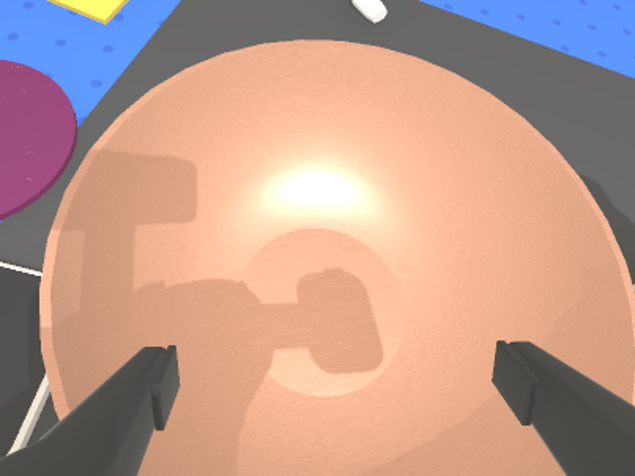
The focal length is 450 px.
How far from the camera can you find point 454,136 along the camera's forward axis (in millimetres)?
203

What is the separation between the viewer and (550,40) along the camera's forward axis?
0.317 metres

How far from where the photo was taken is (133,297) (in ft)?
0.544

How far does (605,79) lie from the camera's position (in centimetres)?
30.7

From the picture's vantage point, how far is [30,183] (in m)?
0.202

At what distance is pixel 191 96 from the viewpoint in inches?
6.79

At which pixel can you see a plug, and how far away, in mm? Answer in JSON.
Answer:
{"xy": [366, 0], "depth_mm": 287}

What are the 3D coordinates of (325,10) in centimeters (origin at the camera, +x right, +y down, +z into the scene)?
(0.4, -15.2, 29.1)

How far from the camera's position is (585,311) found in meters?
0.171

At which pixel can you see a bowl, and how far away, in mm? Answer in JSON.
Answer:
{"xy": [337, 320], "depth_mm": 203}

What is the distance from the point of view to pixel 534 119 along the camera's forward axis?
28.1cm

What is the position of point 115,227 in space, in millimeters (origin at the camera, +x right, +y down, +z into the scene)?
(-76, -4, 162)
